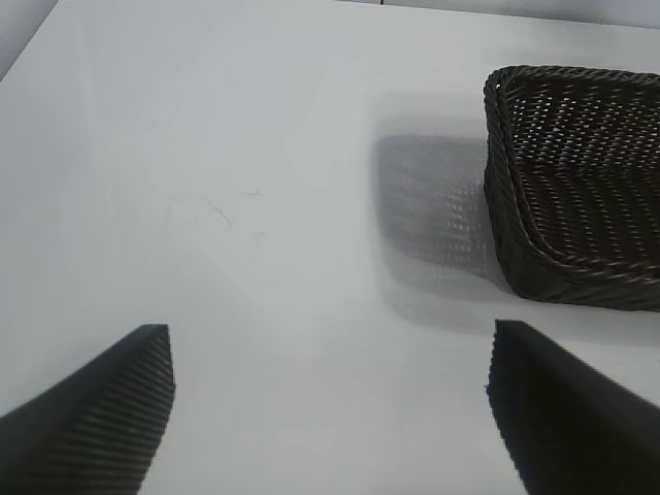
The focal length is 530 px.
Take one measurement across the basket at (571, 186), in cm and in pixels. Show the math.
Real span ≈ 18.7 cm
Edges: (572, 67), (572, 302)
Apparent span = 302 - 67 = 235 px
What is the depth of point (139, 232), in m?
0.424
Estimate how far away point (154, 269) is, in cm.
40.4
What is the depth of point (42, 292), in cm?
38.4
